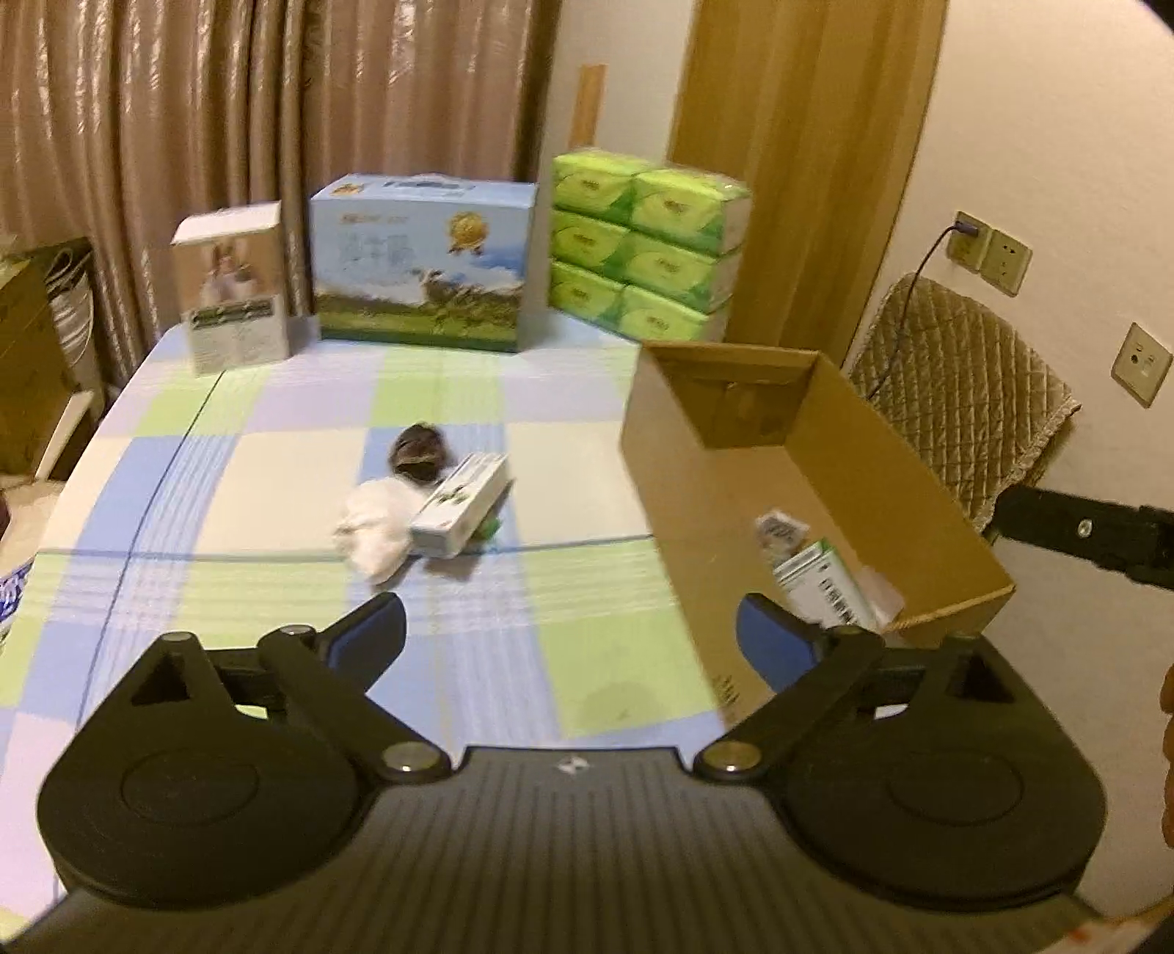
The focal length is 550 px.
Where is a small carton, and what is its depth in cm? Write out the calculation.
Position in the image: (459, 503)
Endpoints: (437, 489), (482, 522)
Size in pixels = √((482 - 437)² + (522 - 489)²) = 56 px
Actual size ≈ 4.6 cm
Depth = focal length × actual size / size in pixels = 550 × 4.6 / 56 = 45.2 cm
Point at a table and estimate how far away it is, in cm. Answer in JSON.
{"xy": [221, 470], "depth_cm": 46.1}
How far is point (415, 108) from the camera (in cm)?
114.5
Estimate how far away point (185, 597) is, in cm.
35.2
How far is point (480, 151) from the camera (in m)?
1.31
